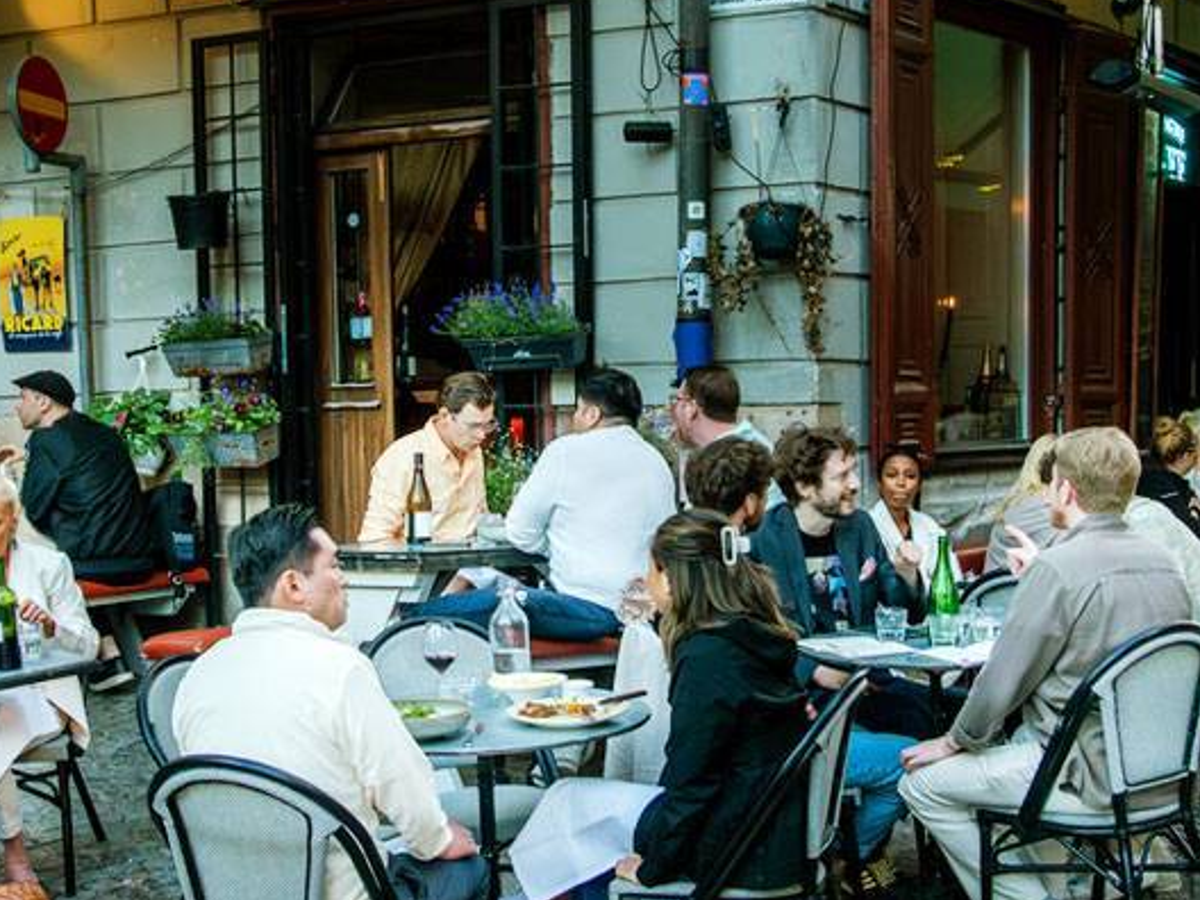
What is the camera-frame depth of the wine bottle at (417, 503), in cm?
718.0
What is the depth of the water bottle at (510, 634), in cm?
466.0
